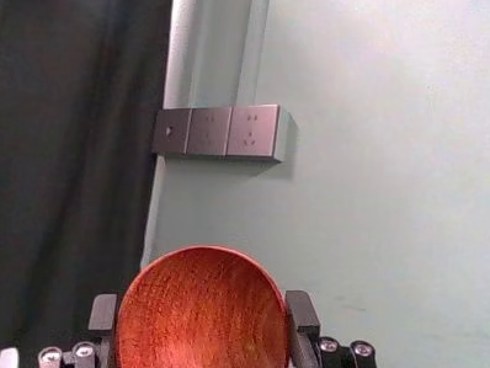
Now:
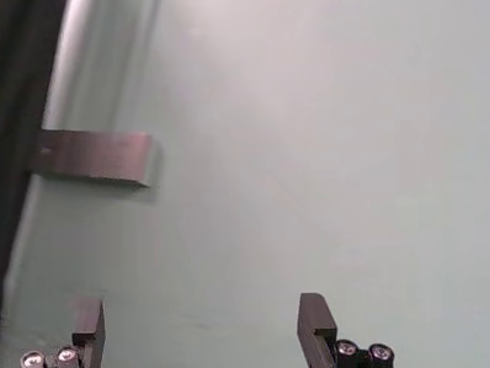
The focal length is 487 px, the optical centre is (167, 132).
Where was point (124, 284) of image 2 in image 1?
[264, 265]
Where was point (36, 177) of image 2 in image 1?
[161, 159]
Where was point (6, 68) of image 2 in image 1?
[122, 50]
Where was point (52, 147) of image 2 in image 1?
[174, 126]
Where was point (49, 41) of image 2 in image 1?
[161, 17]
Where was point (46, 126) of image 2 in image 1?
[166, 105]
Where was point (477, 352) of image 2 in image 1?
out of view
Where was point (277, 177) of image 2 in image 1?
[435, 145]
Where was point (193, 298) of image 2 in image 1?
[344, 280]
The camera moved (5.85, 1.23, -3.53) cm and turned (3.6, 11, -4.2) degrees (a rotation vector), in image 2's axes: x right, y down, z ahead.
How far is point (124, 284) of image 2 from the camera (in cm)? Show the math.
Same point in image 1: (264, 265)
Lens distortion: small
Corrected for the turn = (264, 265) rotated by (-3.6, -11, 4.2) degrees = (159, 299)
Parallax in x = 159 − 124 = 35 px
Pixels from centre = 159 − 167 = -8 px
Depth = (focal length × move right − pixels from centre × move ahead) / parallax = (487 × 5.85 − (-8) × (-3.53)) / 35 = (2848.95 − 28.24) / 35 = 2820.71 / 35 = 80.6 cm
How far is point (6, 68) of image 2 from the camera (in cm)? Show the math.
Same point in image 1: (122, 50)
Lens distortion: small
Corrected for the turn = (122, 50) rotated by (-3.6, -11, 4.2) degrees = (31, 72)
Parallax in x = 31 − 6 = 25 px
Pixels from centre = 31 − 167 = -136 px
Depth = (focal length × move right − pixels from centre × move ahead) / parallax = (487 × 5.85 − (-136) × (-3.53)) / 25 = (2848.95 − 480.08) / 25 = 2368.87 / 25 = 94.8 cm
